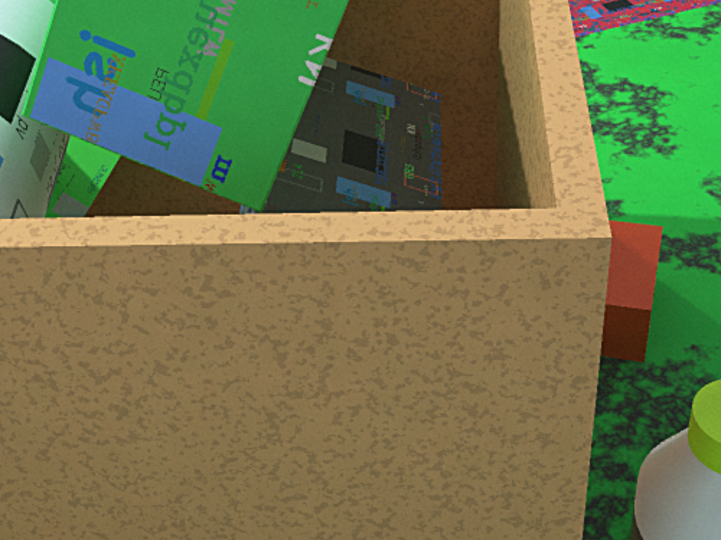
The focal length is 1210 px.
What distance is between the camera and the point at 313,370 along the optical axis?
1.052ft

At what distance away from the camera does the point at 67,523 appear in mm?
369

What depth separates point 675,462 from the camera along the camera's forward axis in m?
0.387

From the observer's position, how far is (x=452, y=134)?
2.017 feet

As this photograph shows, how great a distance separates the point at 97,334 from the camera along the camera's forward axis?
1.036 feet

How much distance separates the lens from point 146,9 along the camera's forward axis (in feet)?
1.052

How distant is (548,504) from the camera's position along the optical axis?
351 mm

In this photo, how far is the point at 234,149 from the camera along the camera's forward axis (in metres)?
0.335

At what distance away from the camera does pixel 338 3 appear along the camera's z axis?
0.317 metres
